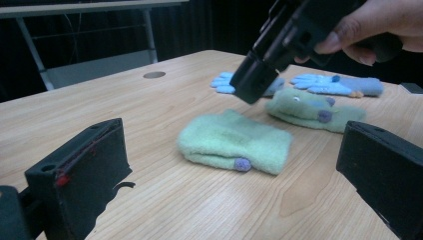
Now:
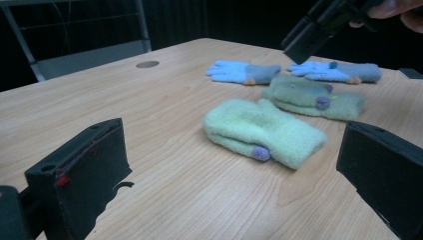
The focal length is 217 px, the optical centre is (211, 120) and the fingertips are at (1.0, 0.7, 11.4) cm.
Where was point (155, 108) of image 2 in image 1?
[161, 118]
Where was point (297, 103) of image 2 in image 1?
[300, 116]
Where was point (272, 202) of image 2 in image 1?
[275, 213]
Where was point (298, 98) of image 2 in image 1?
[301, 111]
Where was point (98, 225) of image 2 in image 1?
[105, 230]
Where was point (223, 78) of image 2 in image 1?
[228, 90]
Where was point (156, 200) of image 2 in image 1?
[161, 208]
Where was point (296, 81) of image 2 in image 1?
[299, 94]
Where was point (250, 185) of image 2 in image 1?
[253, 195]
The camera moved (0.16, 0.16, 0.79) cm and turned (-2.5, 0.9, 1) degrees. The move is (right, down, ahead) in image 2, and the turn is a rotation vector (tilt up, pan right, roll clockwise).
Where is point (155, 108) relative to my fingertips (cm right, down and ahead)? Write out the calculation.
In image 1: (161, 118)
Lens distortion: small
Without the rotation = (161, 118) rotated by (2.5, -0.9, -1) degrees = (157, 109)
Disparity in x = 157 - 155 = 2 px, too small to triangulate
Depth by eye ~ 30.1 cm
Right of the camera = (x - centre x) * depth / focal length = (155 - 211) * 30.1 / 217 = -7.8 cm
Down from the camera = (y - centre y) * depth / focal length = (108 - 120) * 30.1 / 217 = -1.7 cm
From the fingertips = (right, down, depth) - fingertips = (-7.8, -1.7, 30.1) - (1.0, 0.7, 11.4) = (-8.8, -2.4, 18.7) cm
Would the fingertips close on that exact spot? no
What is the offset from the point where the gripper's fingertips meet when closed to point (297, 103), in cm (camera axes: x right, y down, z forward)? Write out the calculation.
In image 1: (300, 116)
Lens distortion: small
Without the rotation = (300, 116) rotated by (2.5, -0.9, -1) degrees = (296, 105)
Disparity in y = 105 - 103 = 2 px, too small to triangulate
Depth by eye ~ 26.5 cm
Right of the camera = (x - centre x) * depth / focal length = (297 - 211) * 26.5 / 217 = 10.5 cm
Down from the camera = (y - centre y) * depth / focal length = (103 - 120) * 26.5 / 217 = -2.1 cm
From the fingertips = (right, down, depth) - fingertips = (10.5, -2.1, 26.5) - (1.0, 0.7, 11.4) = (9.5, -2.8, 15.1) cm
Would the fingertips close on that exact spot? no
